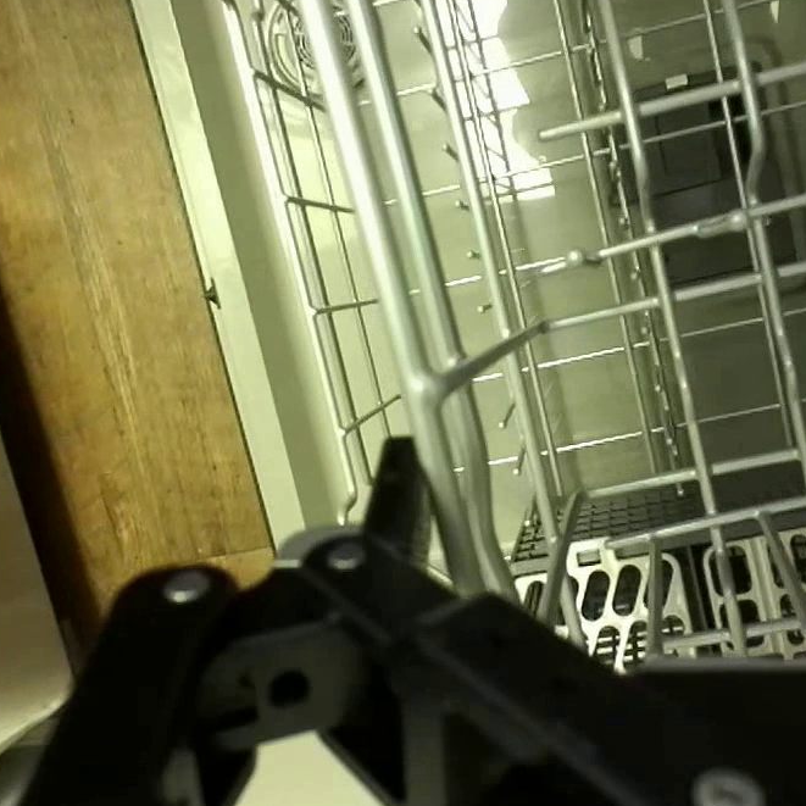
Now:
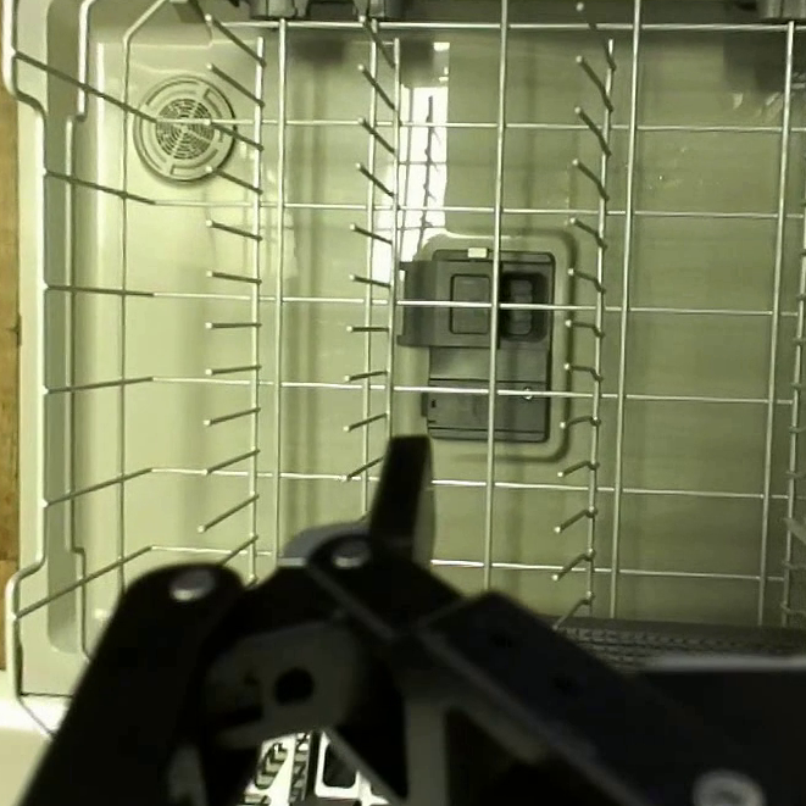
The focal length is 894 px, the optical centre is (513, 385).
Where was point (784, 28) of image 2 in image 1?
out of view
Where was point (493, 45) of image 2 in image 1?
out of view
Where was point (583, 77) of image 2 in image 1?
out of view
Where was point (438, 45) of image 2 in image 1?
out of view
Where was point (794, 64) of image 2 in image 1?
out of view
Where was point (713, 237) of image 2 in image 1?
out of view
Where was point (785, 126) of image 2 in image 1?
out of view
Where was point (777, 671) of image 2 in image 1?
on the gripper
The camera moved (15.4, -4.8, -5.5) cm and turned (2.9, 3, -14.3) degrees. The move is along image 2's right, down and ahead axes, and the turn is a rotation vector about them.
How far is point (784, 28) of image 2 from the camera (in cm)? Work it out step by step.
Match in image 1: out of view, so can't triangulate
Estimated depth ~ 62.5 cm
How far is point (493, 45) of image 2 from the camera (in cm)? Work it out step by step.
Match in image 1: out of view, so can't triangulate
Estimated depth ~ 66.3 cm
